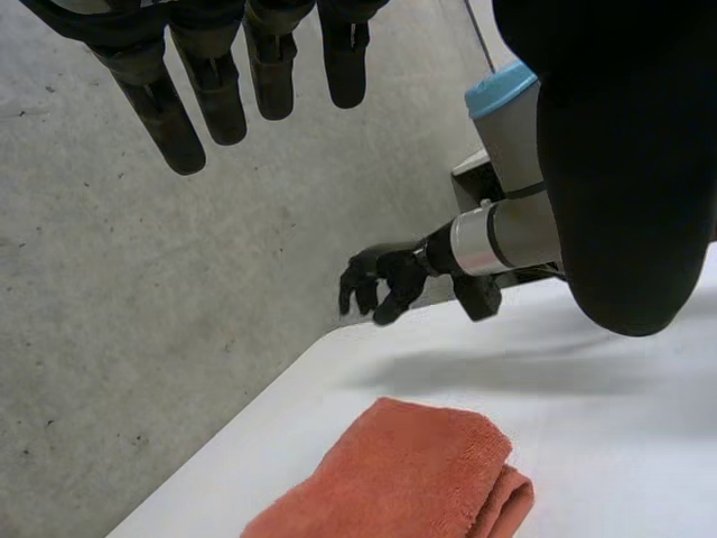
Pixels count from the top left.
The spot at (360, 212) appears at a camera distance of 1.198m.
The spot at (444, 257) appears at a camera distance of 0.420m.
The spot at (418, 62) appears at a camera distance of 1.732m.
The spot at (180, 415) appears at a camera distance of 0.697m.
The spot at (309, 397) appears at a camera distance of 0.687m.
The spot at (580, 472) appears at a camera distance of 0.329m.
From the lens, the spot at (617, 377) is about 0.406m away.
